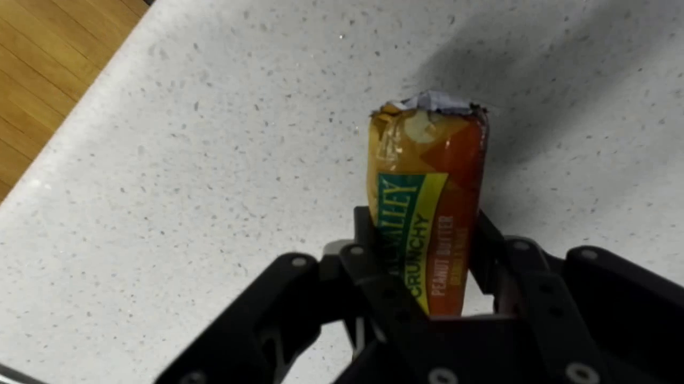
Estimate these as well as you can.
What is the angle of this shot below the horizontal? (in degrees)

64°

